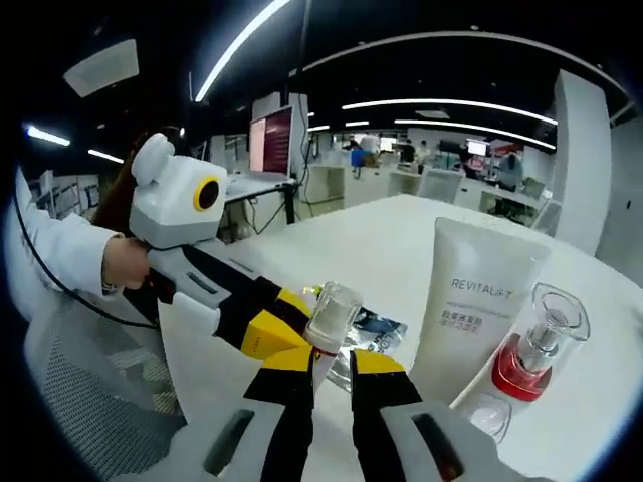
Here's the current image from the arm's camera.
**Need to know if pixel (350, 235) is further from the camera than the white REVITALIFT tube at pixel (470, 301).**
yes

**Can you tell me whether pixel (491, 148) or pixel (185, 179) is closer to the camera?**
pixel (185, 179)

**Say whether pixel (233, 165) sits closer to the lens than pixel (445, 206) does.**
no

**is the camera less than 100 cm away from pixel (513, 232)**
yes

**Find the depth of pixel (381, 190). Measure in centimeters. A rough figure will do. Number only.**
261

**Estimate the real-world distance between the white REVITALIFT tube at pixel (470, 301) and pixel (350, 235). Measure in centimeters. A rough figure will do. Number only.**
49

